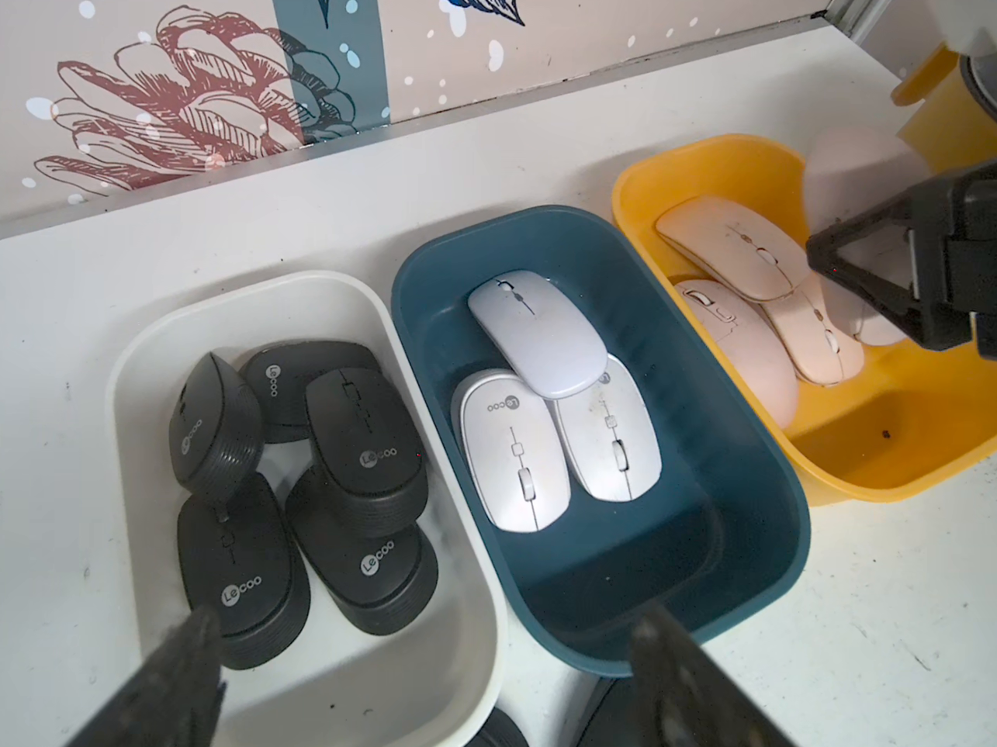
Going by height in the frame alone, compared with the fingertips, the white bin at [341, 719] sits lower.
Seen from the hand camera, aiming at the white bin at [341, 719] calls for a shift down.
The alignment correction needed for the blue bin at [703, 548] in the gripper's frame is 16.7 cm to the right and 16.0 cm down.
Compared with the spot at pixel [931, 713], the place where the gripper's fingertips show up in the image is higher.
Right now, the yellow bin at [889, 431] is 40.7 cm from the gripper tips.
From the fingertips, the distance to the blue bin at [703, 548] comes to 28.2 cm.
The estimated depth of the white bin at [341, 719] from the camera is 26.8 cm.
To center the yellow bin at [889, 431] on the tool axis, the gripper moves 31.5 cm to the right and 12.7 cm down.
